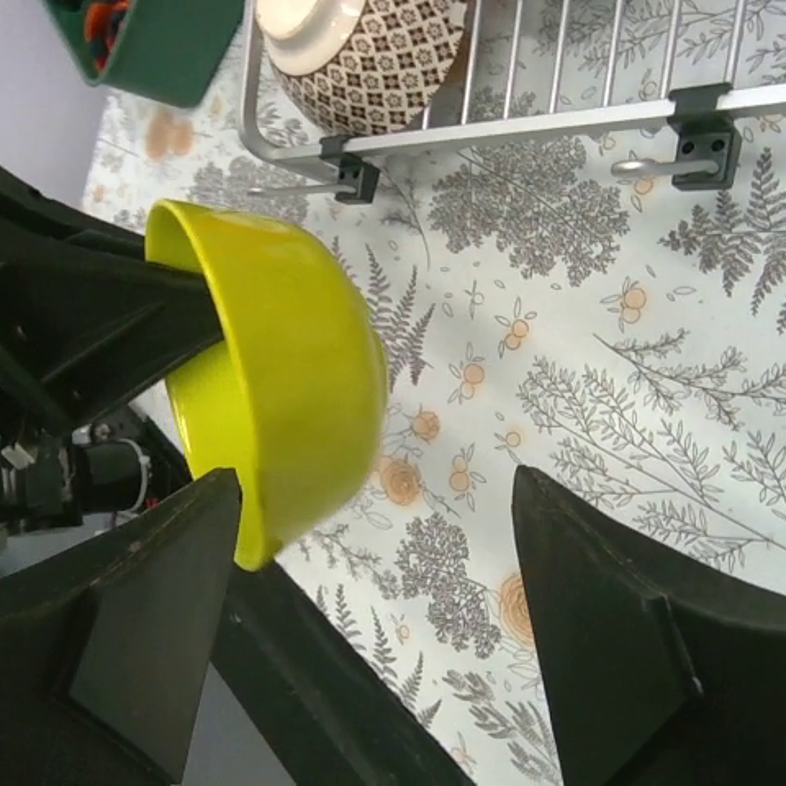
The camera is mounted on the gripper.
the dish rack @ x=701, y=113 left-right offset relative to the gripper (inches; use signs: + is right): 4.4
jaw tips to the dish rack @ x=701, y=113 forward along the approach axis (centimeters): 13.6
